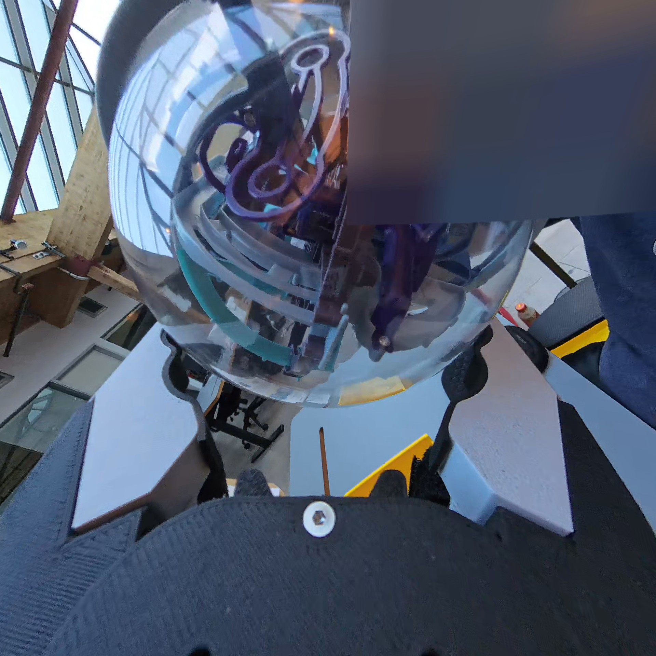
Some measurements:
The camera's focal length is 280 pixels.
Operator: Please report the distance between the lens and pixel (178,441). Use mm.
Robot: Approx. 68 mm.
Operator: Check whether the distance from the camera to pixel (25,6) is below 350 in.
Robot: Yes.
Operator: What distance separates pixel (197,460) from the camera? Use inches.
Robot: Approx. 2.7 in.
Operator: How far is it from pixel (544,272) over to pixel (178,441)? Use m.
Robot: Approx. 1.736 m.
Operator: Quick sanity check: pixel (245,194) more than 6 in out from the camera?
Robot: No.
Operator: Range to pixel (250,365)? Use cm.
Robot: Approx. 8.8 cm.
